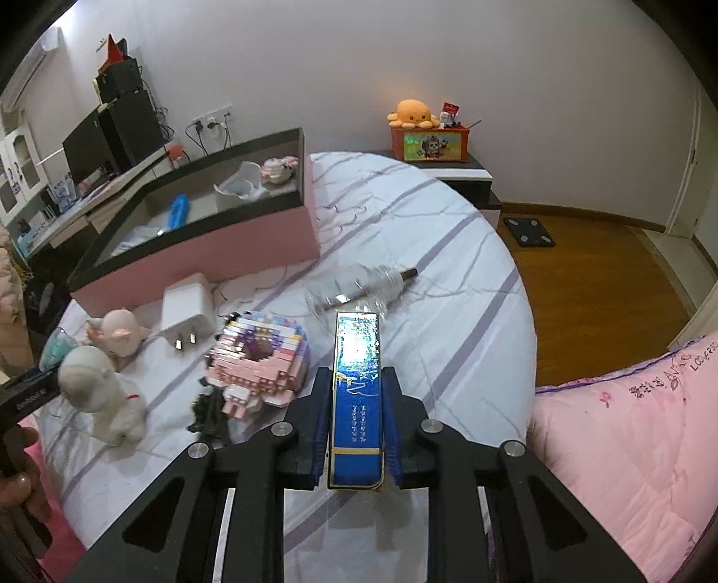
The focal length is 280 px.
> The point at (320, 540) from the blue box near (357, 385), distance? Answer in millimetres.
77 mm
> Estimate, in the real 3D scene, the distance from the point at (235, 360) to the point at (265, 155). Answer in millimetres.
326 mm
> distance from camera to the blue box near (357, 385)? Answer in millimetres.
101 mm
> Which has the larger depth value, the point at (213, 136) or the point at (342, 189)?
the point at (213, 136)
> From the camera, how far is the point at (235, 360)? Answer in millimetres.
134 mm
